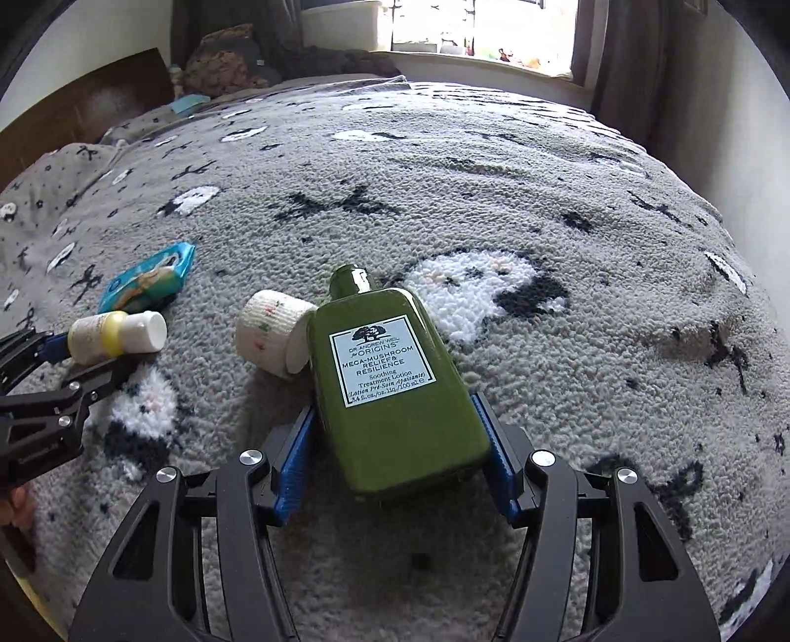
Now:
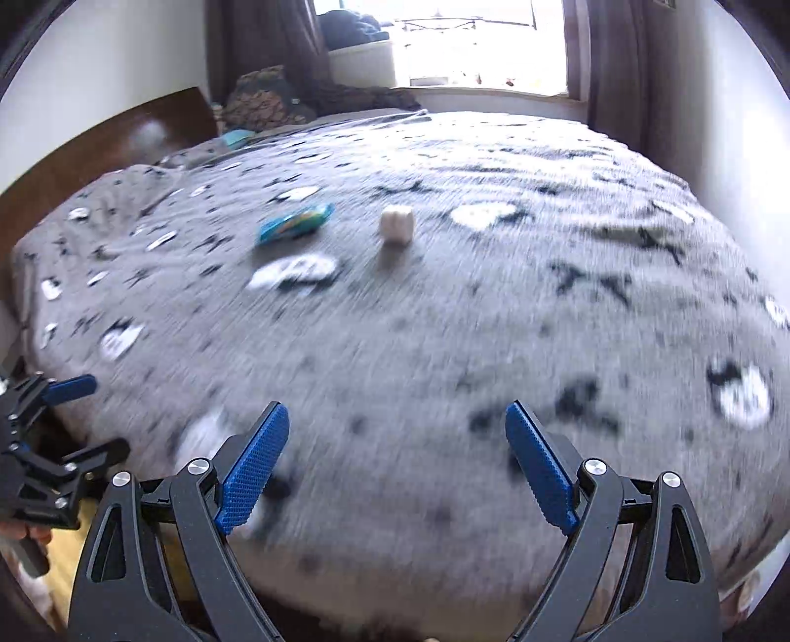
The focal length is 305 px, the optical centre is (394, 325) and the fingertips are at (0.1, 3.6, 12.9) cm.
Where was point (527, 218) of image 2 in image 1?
[555, 300]
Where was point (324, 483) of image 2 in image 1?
out of view
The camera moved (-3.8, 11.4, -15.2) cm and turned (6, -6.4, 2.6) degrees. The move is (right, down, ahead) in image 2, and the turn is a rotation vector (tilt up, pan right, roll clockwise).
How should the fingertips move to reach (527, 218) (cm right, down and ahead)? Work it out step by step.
In image 1: (555, 300)
Lens distortion: too large to triangulate
Estimated depth ≈ 29.7 cm
Right of the camera ≈ 14.6 cm
Down from the camera ≈ -11.7 cm
From the fingertips = (right, down, depth) − fingertips = (14.6, -11.7, 29.7) − (0.1, 3.6, 12.9) = (14.5, -15.3, 16.8) cm
Between the fingers? no
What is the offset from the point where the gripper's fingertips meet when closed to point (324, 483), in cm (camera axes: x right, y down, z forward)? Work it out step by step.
In image 1: out of view, so can't triangulate
Estimated depth ≈ 13.5 cm
Right of the camera ≈ -3.5 cm
Down from the camera ≈ 7.9 cm
From the fingertips = (right, down, depth) − fingertips = (-3.5, 7.9, 13.5) − (0.1, 3.6, 12.9) = (-3.6, 4.3, 0.6) cm
Between the fingers? no
